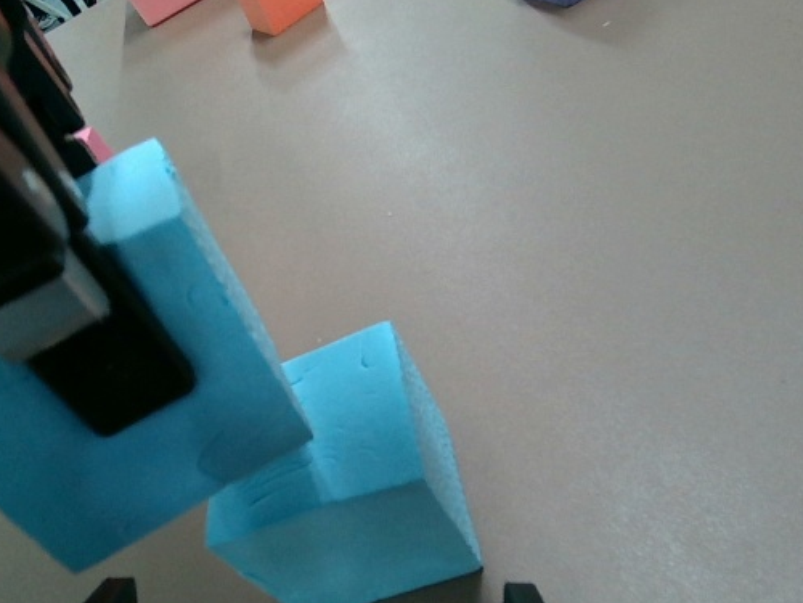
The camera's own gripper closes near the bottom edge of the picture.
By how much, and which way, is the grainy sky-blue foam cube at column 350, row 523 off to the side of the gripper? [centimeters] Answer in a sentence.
The TCP must translate sideways to align with the grainy sky-blue foam cube at column 350, row 523, by 0.7 centimeters right.

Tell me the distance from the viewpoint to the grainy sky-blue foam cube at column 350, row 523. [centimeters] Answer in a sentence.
The depth of the grainy sky-blue foam cube at column 350, row 523 is 16.7 centimeters.

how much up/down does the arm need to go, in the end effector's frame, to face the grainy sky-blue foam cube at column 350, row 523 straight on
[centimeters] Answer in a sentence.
In gripper coordinates, the vertical delta from the gripper's pointing axis to the grainy sky-blue foam cube at column 350, row 523 is 1.8 centimeters up.

